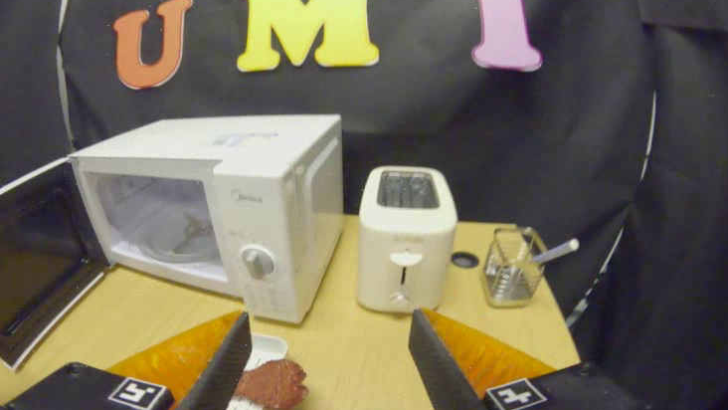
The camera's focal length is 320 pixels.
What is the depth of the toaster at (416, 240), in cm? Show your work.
Physical size ≈ 11.7 cm
Edge pixels: (359, 239), (454, 241)
Size in the image = √((454 − 359)² + (241 − 239)²) = 95 px
Depth = focal length × physical size ÷ size in the image = 320 × 11.7 ÷ 95 = 39.4 cm
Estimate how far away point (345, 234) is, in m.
0.64
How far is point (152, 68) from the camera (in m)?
0.75
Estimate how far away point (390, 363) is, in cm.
32.7
